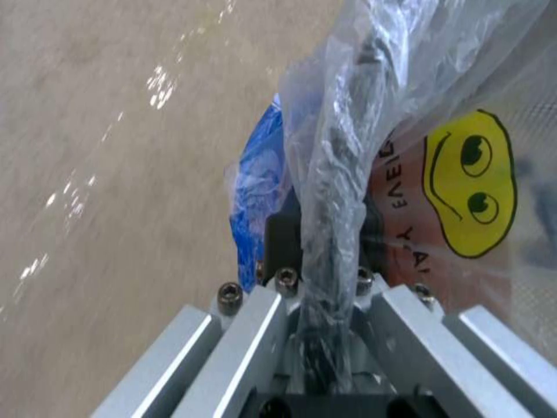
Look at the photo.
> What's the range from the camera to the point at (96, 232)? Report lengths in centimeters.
about 38.3 centimeters
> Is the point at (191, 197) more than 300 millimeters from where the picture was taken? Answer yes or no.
yes
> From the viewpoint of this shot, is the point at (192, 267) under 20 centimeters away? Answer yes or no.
no
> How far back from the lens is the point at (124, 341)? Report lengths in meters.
about 0.359 meters
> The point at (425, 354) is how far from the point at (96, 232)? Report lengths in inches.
about 16.6 inches
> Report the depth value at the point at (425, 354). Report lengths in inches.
about 2.8 inches
